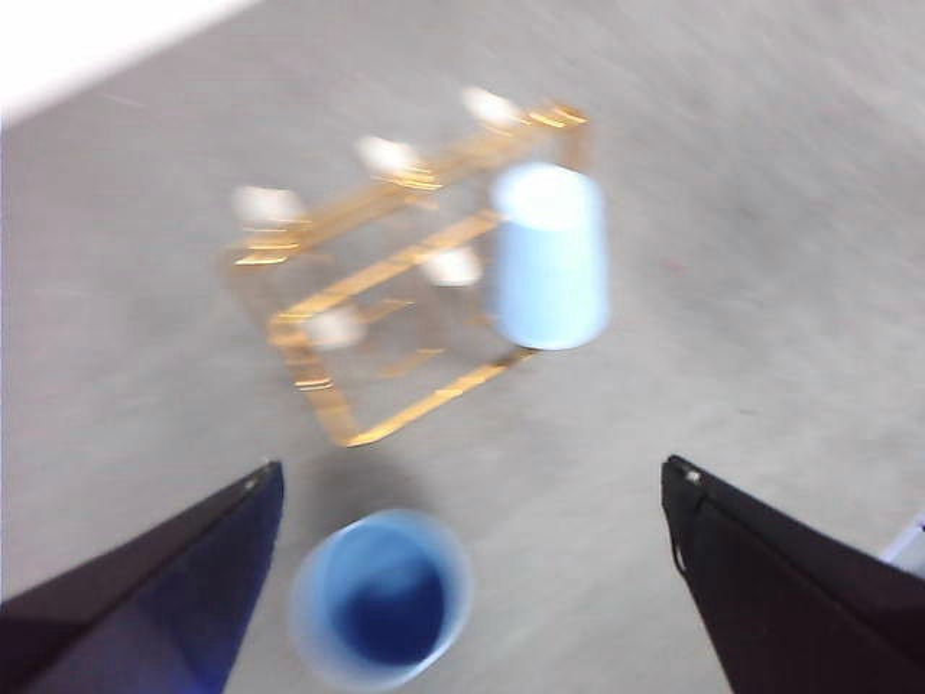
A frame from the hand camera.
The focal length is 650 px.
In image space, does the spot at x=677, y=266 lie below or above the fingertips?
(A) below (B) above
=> B
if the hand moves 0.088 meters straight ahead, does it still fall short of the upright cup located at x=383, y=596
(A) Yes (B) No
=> A
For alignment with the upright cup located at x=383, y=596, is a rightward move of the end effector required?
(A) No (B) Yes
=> A
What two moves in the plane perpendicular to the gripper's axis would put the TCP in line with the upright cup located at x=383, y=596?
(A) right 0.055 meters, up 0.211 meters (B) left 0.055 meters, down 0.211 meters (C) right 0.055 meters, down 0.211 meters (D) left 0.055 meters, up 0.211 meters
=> B
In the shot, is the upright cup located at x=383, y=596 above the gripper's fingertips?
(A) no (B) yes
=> A
